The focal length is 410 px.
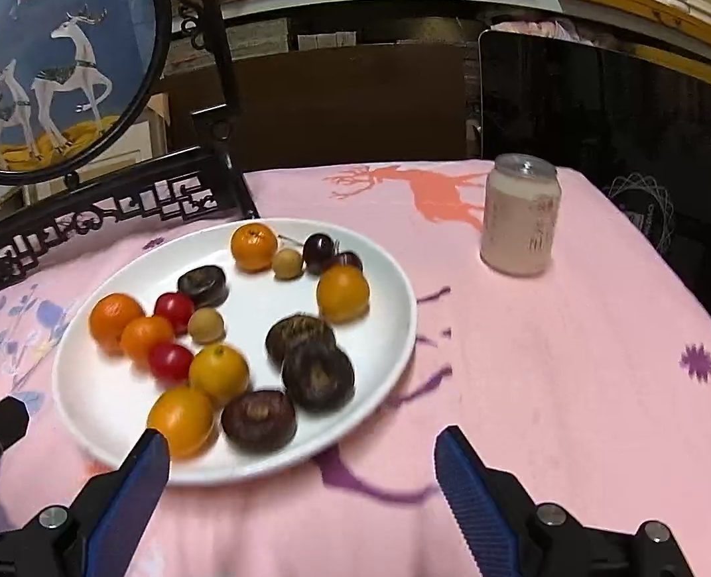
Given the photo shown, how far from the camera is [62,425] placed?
0.216m

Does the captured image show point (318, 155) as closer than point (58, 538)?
No

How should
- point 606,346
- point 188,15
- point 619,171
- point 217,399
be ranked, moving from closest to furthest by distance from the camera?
point 217,399
point 606,346
point 188,15
point 619,171

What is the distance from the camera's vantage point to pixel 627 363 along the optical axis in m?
0.238

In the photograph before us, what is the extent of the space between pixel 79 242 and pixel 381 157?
81.1 cm

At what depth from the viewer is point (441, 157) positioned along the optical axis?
104.7cm

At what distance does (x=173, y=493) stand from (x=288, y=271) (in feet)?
0.628

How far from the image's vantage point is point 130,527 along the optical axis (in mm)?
72

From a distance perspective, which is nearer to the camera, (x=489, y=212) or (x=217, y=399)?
(x=217, y=399)

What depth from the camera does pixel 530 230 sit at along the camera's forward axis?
11.84 inches

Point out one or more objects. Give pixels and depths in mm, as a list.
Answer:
- black panel (616, 126): 846 mm
- white plate (92, 391): 227 mm
- pale drink can (521, 215): 296 mm
- black carved stand (99, 212): 389 mm

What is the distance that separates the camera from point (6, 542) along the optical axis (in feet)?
0.160

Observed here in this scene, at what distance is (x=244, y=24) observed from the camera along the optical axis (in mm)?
924

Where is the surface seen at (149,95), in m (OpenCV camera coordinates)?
(-0.204, -0.207, 0.350)

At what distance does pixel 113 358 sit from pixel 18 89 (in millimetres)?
311

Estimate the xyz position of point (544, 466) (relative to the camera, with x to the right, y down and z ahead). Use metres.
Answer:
(0.105, 0.092, 0.188)

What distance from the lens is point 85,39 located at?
0.287m

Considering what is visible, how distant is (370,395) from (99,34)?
417 millimetres
